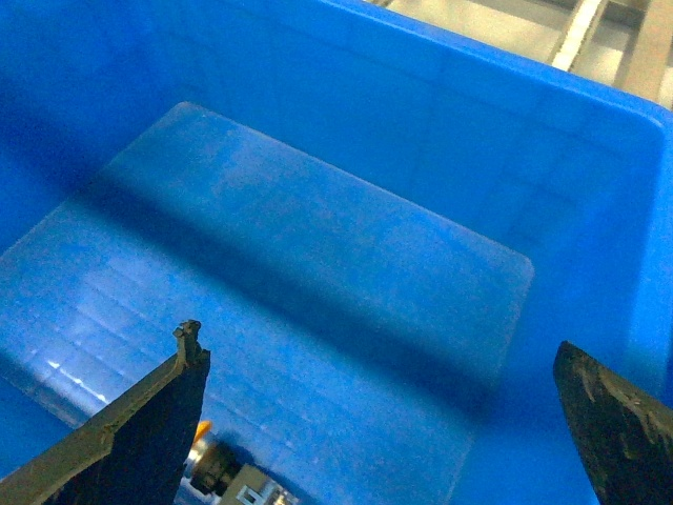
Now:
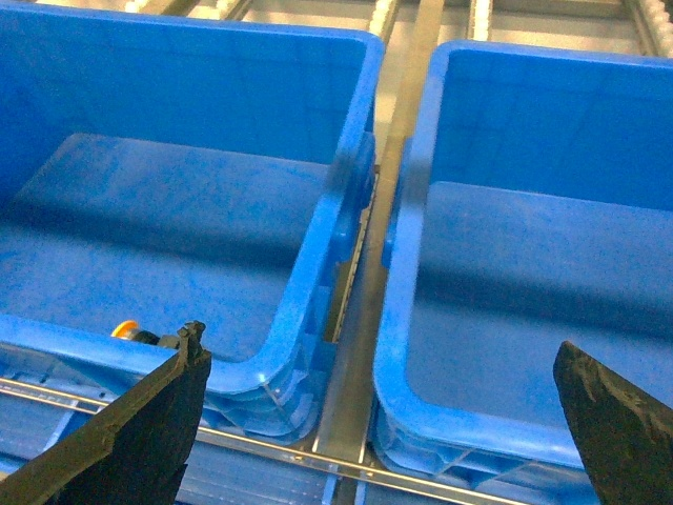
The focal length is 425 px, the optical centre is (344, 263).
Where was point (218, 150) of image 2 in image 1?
[352, 175]
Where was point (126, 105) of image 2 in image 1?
[258, 91]
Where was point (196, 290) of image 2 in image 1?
[290, 374]
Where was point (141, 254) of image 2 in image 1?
[231, 295]
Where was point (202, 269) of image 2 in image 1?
[303, 344]
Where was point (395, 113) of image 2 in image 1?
hidden
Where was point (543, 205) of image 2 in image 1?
out of view
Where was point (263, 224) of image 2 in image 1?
[393, 301]
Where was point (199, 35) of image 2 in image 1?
[398, 40]
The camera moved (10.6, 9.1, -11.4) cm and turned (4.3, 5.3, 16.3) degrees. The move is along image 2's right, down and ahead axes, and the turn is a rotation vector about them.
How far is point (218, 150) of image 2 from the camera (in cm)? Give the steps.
Match in image 1: (352, 175)
Lens distortion: small
Corrected for the turn = (352, 175) rotated by (-4.3, -5.3, -16.3) degrees = (293, 214)
Parallax in x = 293 - 218 = 75 px
Pixels from centre = 293 - 344 = -51 px
Depth = (focal length × move right - pixels from centre × move ahead) / parallax = (425 × 10.6 - (-51) × (-11.4)) / 75 = (4505 - 581.4) / 75 = 3923.6 / 75 = 52.3 cm
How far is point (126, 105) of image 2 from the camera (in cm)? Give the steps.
Match in image 1: (258, 91)
Lens distortion: small
Corrected for the turn = (258, 91) rotated by (-4.3, -5.3, -16.3) degrees = (178, 159)
Parallax in y = 159 - 105 = 54 px
Pixels from centre = 159 - 263 = -104 px
Depth = (focal length × move down - pixels from centre × move ahead) / parallax = (425 × 9.1 - (-104) × (-11.4)) / 54 = (3867.5 - 1185.6) / 54 = 2681.9 / 54 = 49.7 cm
